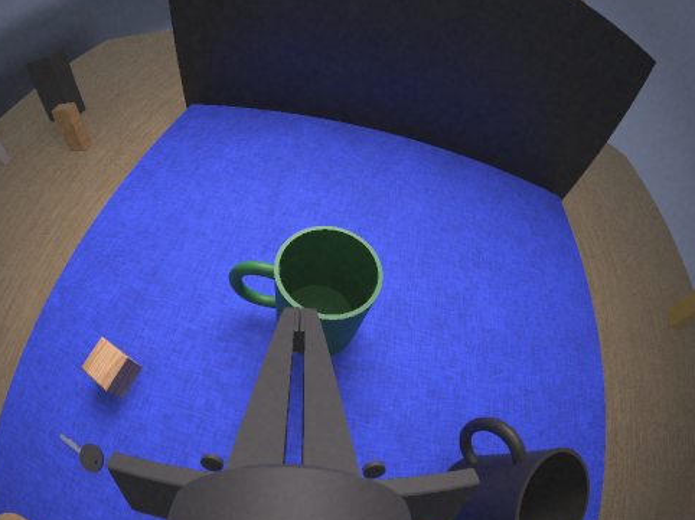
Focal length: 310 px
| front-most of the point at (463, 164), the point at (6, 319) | The point at (463, 164) |
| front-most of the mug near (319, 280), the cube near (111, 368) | The cube |
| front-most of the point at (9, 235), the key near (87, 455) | The key near (87, 455) |
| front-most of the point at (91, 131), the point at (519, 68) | The point at (519, 68) |
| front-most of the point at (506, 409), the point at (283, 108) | The point at (506, 409) |
